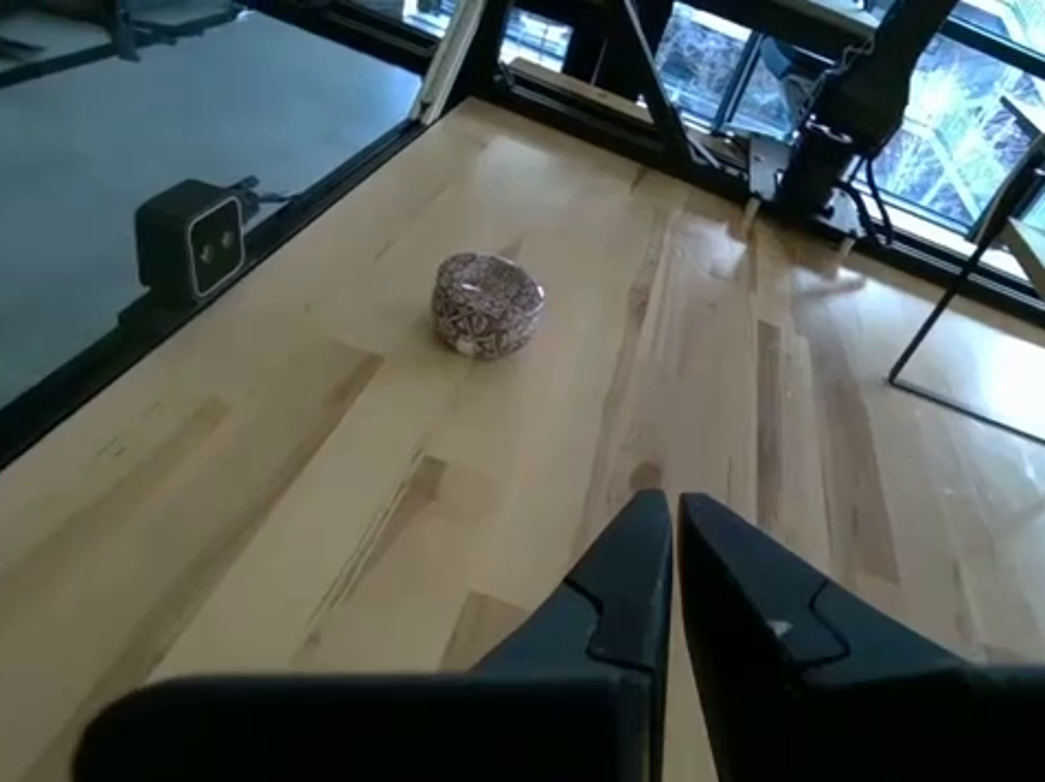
Prompt: The red patterned bowl less wide than 140 mm?
(1) Yes (2) No
Response: 1

Prompt: how far away is the red patterned bowl from the camera in this shot
(1) 407 mm (2) 741 mm (3) 1350 mm
Response: 1

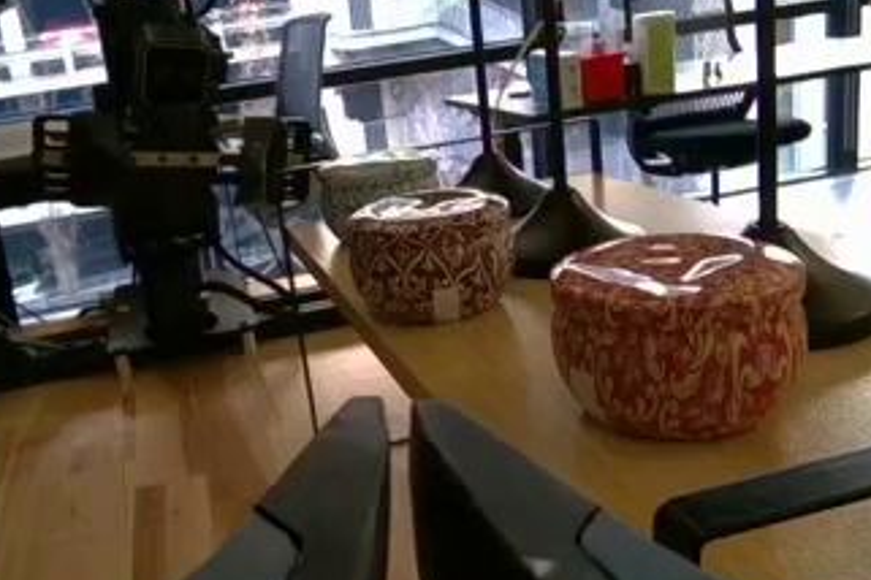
Prompt: how far away is the red patterned bowl at 679,337 from the camera in this shot
(1) 97 mm (2) 210 mm
Response: 2

